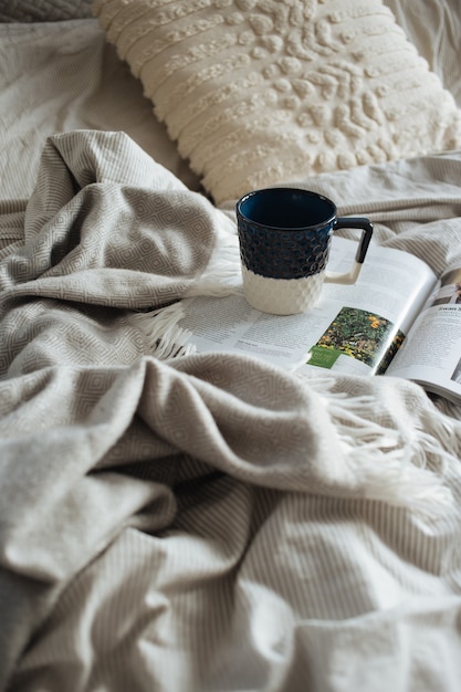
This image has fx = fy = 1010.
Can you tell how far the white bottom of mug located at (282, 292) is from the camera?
about 85.9 centimeters
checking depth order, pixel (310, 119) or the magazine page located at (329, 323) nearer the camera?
the magazine page located at (329, 323)
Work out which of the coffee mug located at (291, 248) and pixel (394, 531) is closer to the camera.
pixel (394, 531)
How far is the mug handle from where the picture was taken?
about 88.0 centimeters
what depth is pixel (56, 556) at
about 60.9 centimeters
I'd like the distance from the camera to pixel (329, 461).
about 66.0 centimeters
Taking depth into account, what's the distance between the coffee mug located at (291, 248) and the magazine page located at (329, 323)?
about 7.7 centimeters
